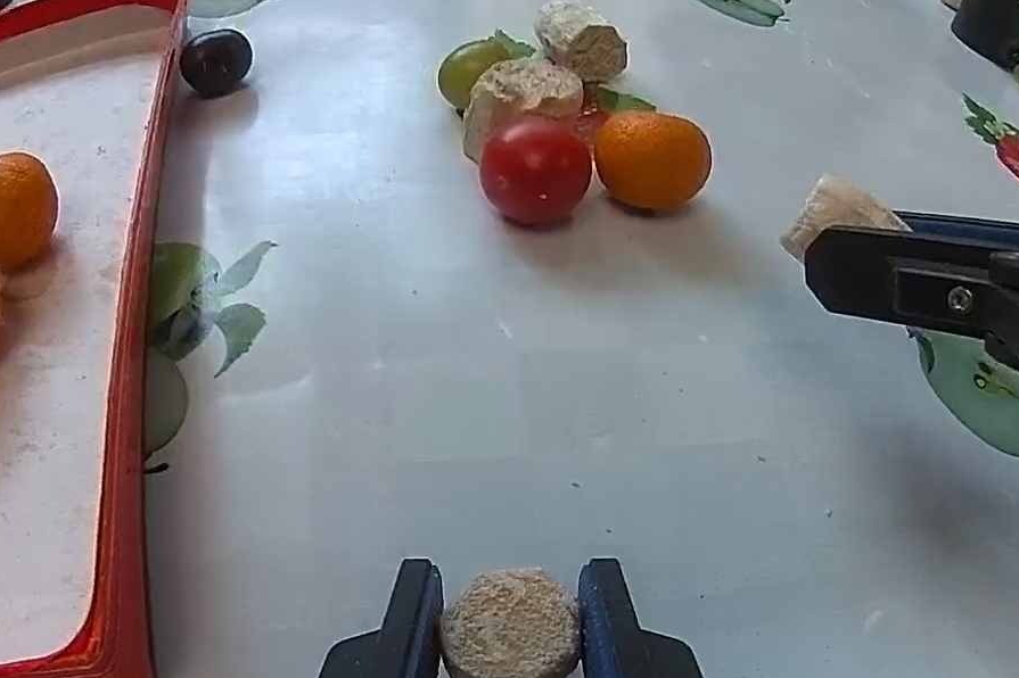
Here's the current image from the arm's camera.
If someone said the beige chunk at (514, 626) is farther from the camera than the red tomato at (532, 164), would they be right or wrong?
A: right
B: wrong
B
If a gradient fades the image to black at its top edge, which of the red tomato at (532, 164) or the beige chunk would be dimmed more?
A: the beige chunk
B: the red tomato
B
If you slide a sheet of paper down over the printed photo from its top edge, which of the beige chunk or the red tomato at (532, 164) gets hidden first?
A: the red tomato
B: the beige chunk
A
